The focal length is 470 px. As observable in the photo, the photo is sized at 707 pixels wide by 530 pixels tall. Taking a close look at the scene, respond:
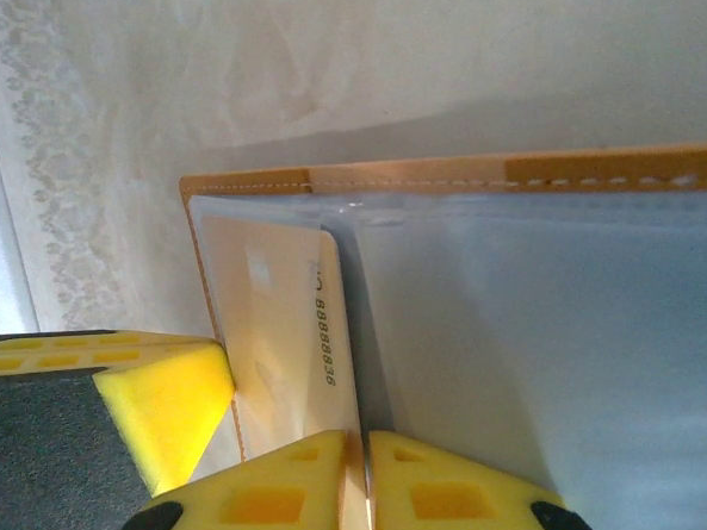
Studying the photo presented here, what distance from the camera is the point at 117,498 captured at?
0.095 meters

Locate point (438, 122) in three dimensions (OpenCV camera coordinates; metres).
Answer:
(0.014, -0.023, 0.077)

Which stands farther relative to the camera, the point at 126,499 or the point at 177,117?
the point at 177,117

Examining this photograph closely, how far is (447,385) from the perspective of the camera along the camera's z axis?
0.243ft

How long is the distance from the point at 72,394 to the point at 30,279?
0.451 metres

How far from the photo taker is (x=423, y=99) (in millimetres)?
79

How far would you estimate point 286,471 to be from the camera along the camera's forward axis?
7.2 centimetres

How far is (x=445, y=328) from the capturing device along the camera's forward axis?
0.236ft

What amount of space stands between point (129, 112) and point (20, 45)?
172mm

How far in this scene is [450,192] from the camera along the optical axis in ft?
0.237

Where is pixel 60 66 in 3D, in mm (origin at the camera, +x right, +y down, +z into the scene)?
(-143, -97, 229)

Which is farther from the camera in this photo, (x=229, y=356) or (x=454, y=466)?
(x=229, y=356)

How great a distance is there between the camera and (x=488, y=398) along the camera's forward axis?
69 millimetres

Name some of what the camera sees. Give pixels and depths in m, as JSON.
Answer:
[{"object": "card holder", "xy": [450, 176], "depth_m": 0.075}]

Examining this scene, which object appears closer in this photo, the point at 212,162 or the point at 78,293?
the point at 212,162

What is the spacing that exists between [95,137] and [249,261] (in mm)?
154

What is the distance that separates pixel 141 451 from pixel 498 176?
8.9cm

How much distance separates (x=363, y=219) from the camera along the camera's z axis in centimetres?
8.1
